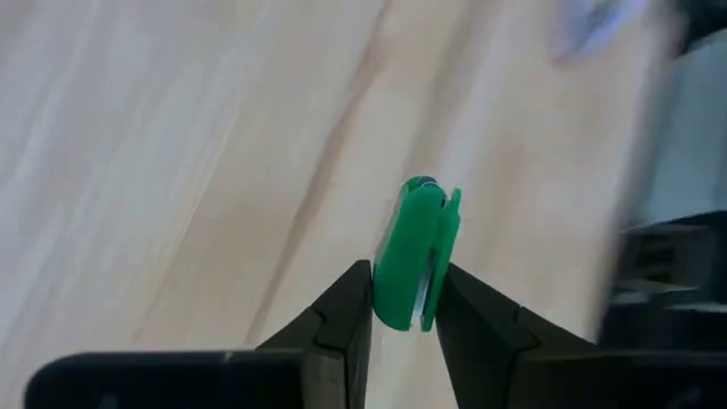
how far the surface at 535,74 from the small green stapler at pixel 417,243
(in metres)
About 0.214 m
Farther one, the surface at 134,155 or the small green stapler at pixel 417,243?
The surface at 134,155
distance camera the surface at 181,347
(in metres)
About 0.173 m
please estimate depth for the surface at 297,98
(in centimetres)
About 19.3 cm
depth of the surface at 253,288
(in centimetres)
About 18.4 cm
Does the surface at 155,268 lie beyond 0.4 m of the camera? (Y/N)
N
